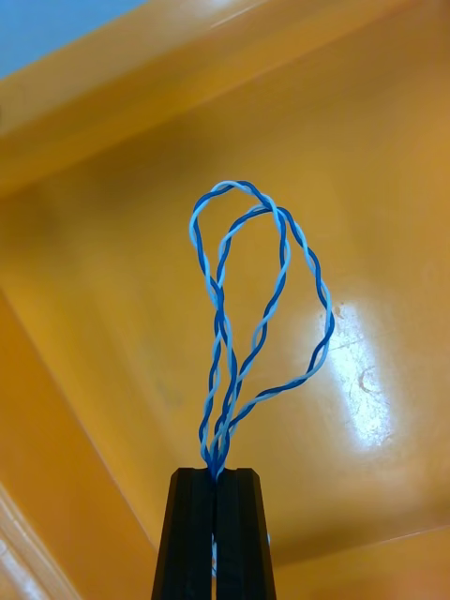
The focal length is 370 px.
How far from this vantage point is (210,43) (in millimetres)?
126

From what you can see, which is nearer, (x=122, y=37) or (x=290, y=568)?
(x=122, y=37)

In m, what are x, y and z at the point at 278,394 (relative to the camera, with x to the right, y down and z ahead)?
(0.037, 0.057, 0.223)

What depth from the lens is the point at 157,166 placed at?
189 mm

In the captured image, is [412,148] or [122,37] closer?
[122,37]

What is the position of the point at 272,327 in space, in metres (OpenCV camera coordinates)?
(0.031, 0.016, 0.210)

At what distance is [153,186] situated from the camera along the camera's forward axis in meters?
0.192

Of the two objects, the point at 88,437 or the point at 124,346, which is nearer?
the point at 124,346

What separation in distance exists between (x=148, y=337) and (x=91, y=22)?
0.527 ft

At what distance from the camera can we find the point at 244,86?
174mm

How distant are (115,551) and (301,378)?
159 mm

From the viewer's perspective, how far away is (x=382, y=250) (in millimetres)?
194

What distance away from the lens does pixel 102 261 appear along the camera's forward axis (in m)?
0.205

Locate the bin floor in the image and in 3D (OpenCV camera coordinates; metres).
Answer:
(113, 308), at (-0.059, 0.005, 0.213)

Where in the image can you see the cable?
(253, 308)

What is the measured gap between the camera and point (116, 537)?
0.234 metres

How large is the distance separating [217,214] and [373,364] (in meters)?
0.123

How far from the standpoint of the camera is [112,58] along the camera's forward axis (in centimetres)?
11.9

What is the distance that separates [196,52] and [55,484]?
21.9 centimetres
